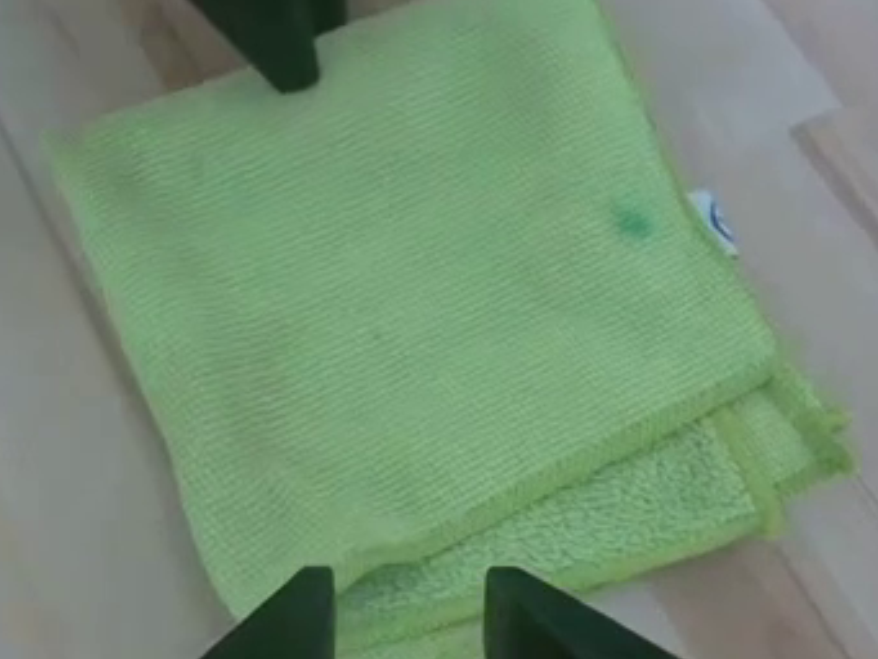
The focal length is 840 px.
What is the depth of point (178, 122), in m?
0.21
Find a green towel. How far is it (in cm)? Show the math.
Location: (467, 382)
Opposite edges: (172, 450), (683, 201)
Apparent size = sqrt((683 - 172)**2 + (450 - 201)**2) = 568 px
Physical size ~ 14.5 cm
Depth = focal length * physical size / apparent size = 840 * 14.5 / 568 = 21.4 cm
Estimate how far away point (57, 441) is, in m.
0.20
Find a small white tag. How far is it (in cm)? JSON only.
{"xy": [701, 199], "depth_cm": 22.9}
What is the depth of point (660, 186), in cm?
21.6
